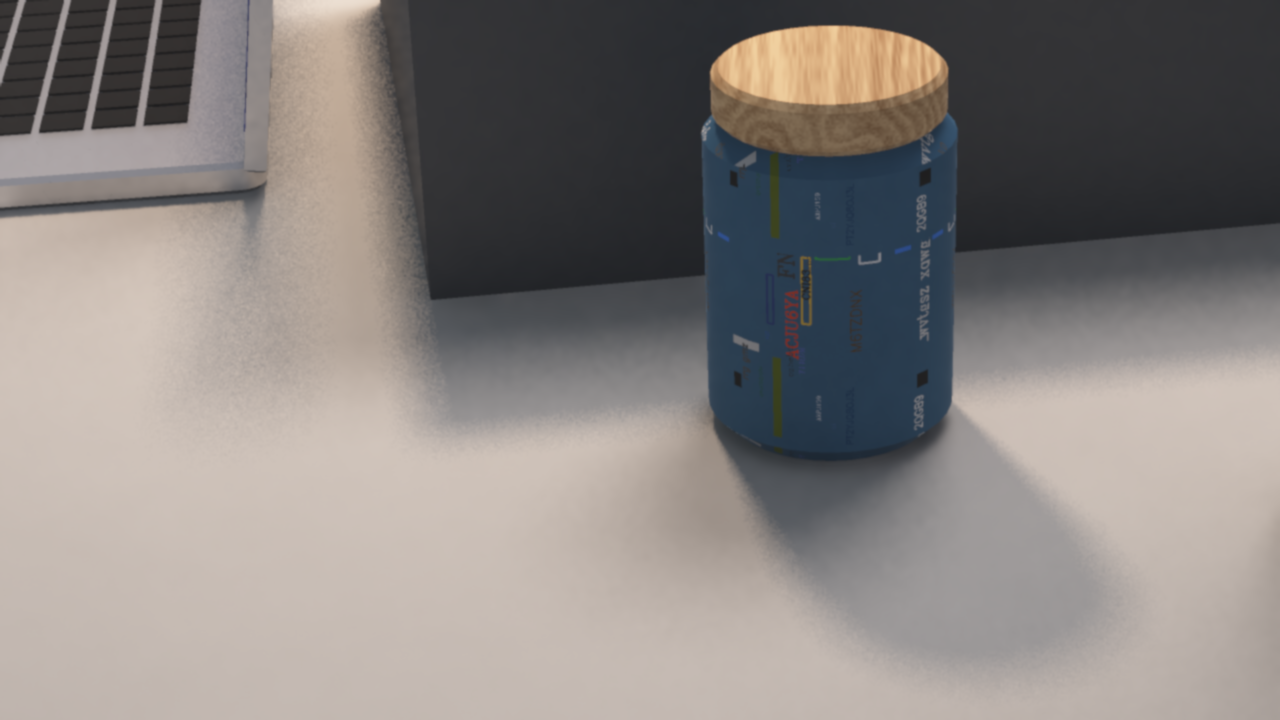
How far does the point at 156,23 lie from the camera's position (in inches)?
43.47

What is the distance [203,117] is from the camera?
3.310ft

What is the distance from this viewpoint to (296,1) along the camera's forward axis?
115.9 centimetres

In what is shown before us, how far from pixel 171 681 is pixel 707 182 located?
0.204 m

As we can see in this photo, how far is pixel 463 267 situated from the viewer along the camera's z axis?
0.885 m

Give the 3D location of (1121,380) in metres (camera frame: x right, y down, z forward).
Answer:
(0.145, 0.006, 0.821)

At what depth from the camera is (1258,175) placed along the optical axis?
911mm

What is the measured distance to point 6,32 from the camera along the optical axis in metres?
1.100

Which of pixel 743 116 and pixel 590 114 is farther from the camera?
pixel 590 114

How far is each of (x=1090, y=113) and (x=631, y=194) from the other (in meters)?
0.153

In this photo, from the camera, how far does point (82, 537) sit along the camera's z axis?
0.758 m

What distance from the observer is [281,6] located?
1.154m

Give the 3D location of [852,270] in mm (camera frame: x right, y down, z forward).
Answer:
(58, -25, 749)

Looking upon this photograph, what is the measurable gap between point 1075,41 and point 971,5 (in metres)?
0.038

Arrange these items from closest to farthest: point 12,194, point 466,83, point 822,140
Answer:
1. point 822,140
2. point 466,83
3. point 12,194

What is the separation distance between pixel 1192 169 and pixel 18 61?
1.505 ft

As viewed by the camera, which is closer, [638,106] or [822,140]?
[822,140]
